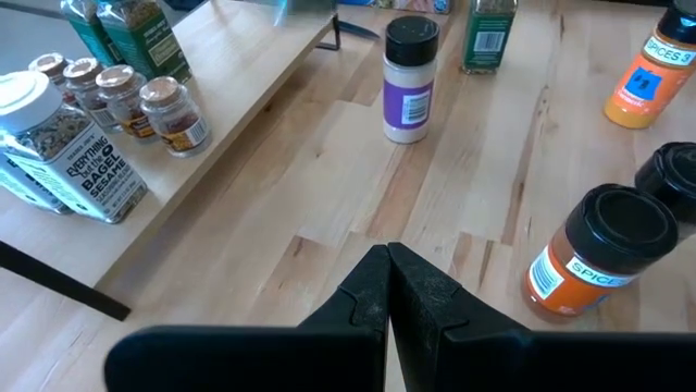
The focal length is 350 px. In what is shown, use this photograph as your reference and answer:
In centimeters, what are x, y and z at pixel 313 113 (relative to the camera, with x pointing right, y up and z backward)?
(-4.2, 9.8, -40.6)

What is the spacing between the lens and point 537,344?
3.4cm

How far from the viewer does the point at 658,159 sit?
0.660 feet

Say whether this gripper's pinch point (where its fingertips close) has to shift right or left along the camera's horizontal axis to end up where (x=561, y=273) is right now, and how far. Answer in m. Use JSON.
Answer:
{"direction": "right", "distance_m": 0.118}

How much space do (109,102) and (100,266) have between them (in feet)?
0.458

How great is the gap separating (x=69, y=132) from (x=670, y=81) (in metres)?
0.479

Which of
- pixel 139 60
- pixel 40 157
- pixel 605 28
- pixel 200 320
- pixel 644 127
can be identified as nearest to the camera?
pixel 40 157

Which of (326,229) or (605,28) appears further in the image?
(605,28)

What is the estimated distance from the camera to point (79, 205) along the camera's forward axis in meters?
0.256

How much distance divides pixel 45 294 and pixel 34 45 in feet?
9.589

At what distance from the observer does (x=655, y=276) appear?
0.876ft

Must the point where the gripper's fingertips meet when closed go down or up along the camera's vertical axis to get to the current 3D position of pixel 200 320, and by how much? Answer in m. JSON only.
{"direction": "down", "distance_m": 0.075}

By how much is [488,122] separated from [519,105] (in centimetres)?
4.8

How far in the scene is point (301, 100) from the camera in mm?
422

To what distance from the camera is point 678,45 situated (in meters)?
0.294

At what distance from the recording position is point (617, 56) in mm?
436

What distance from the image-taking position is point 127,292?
0.289 meters

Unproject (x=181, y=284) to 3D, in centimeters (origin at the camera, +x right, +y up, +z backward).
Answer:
(-14.0, -7.1, -28.9)

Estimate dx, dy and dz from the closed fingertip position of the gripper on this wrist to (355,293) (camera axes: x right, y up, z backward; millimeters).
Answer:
(-9, 0, 38)

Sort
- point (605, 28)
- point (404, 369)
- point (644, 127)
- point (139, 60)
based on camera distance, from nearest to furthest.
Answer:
point (404, 369)
point (139, 60)
point (644, 127)
point (605, 28)

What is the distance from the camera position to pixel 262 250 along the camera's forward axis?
0.303 m

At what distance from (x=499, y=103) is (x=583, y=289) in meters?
0.249

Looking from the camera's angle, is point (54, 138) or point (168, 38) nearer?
point (54, 138)

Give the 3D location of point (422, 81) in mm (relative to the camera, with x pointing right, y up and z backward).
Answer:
(63, 103, -308)

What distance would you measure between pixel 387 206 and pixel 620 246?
181 millimetres

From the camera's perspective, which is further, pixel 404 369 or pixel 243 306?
pixel 243 306

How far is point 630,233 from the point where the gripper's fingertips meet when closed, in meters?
0.145
